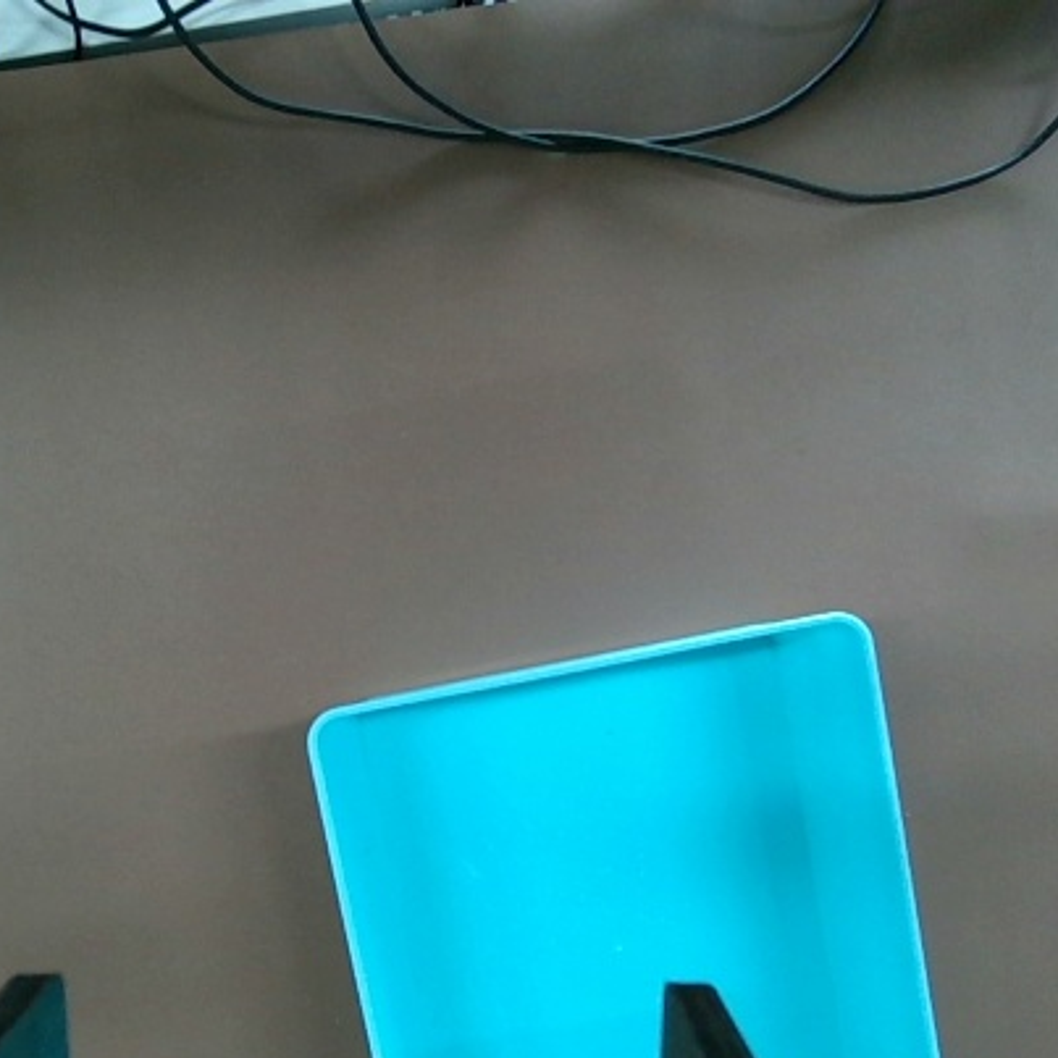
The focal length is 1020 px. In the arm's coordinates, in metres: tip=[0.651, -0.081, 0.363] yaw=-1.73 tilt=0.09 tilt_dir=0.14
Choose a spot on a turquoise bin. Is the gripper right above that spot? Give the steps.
Turquoise bin: at (565, 838)
Where the gripper would land: (431, 728)
Error right in the picture ≈ 0.069 m
Error up in the picture ≈ -0.058 m
Picture right, in the arm's axes = (cos(yaw), sin(yaw)) = (cos(-1.73), sin(-1.73)) = (-0.159, -0.987)
Picture up, in the arm's axes = (-sin(yaw), cos(yaw)) = (0.987, -0.159)
Move = error right * picture right + error up * picture up = 0.069 * (-0.159, -0.987) + (-0.058) * (0.987, -0.159) = (-0.068, -0.059) m
Target = tip + move = (0.651, -0.081) + (-0.068, -0.059) = (0.583, -0.140) m
Distance to move = sqrt((-0.068)^2 + (-0.059)^2) = 0.090 m
Lined up (within 0.02 m)? 0.090 >= 0.02, so no
